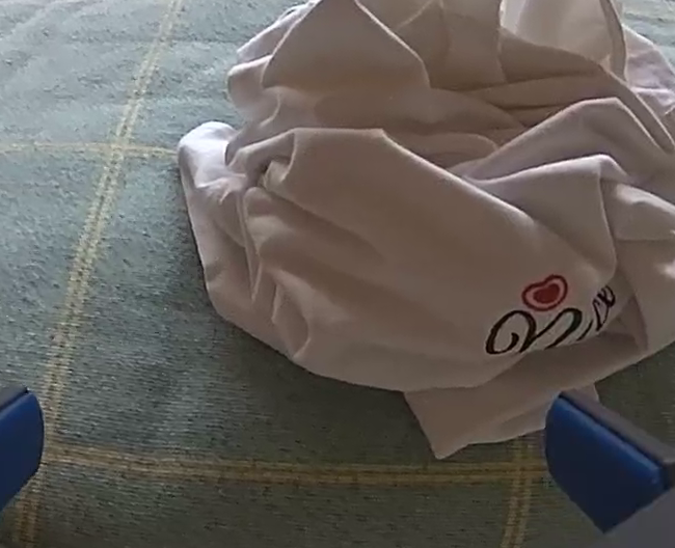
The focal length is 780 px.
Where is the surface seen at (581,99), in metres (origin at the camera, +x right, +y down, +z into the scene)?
(0.088, -0.062, 0.264)

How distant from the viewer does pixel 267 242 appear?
238mm

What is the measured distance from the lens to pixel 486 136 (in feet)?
0.85

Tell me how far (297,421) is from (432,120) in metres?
0.11

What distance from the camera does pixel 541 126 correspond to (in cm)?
24.1

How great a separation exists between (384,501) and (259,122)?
0.13m

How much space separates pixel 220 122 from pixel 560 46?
0.484 feet

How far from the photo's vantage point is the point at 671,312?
9.50 inches

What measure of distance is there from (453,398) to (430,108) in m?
0.10

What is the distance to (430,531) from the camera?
233 mm

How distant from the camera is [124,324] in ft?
0.86

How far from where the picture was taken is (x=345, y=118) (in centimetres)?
24.4

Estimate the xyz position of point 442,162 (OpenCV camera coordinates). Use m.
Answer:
(0.034, -0.036, 0.246)

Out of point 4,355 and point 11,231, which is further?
point 11,231

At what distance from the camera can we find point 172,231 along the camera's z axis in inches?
11.53

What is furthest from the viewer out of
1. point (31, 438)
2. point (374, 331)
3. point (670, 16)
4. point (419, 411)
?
point (670, 16)

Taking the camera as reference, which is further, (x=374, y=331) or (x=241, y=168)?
(x=241, y=168)

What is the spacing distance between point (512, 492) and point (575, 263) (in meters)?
0.08

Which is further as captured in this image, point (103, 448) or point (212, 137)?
point (212, 137)

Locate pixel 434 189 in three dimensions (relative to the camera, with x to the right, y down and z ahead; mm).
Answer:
(28, -24, 220)

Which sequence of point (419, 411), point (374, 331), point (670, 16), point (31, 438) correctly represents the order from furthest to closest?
point (670, 16)
point (419, 411)
point (374, 331)
point (31, 438)

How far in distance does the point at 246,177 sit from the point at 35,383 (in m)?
0.10

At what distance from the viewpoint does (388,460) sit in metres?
0.24
